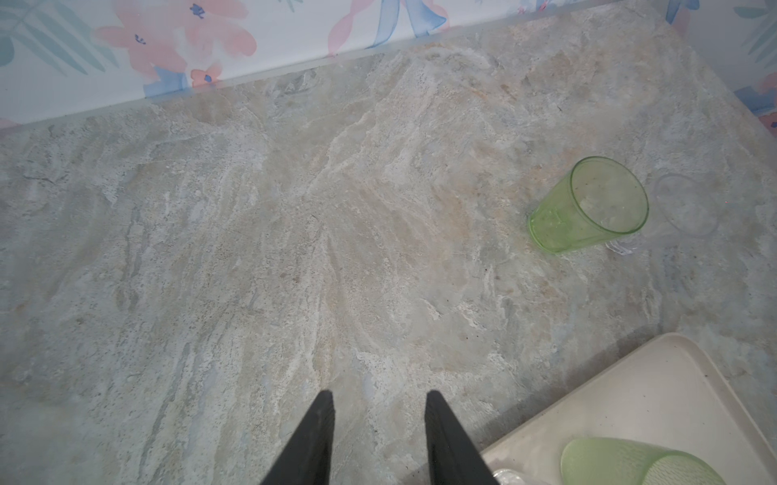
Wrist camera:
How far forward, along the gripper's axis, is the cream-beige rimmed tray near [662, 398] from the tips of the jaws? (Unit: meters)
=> 0.113
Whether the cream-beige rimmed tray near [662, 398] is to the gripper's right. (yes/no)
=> Yes.
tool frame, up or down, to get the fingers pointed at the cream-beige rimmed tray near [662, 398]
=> down
